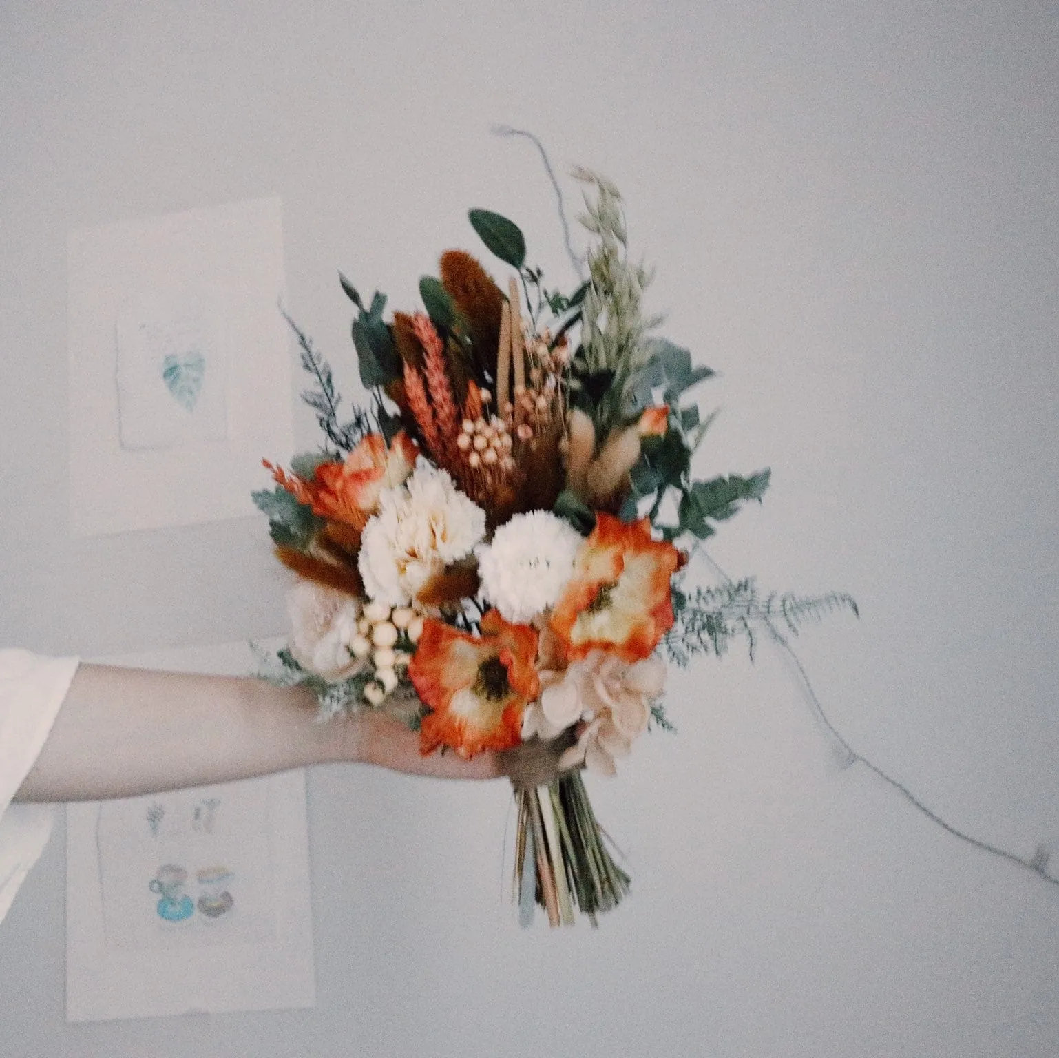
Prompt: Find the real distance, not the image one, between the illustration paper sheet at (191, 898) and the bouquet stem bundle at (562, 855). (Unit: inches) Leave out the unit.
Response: 15.4

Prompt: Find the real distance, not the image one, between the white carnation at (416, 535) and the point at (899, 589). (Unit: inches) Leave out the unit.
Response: 17.1

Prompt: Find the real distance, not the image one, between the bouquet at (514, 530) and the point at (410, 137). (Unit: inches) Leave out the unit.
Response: 19.5

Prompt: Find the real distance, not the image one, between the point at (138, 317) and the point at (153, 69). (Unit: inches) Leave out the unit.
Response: 8.7

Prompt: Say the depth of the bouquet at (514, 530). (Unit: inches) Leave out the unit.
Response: 26.5

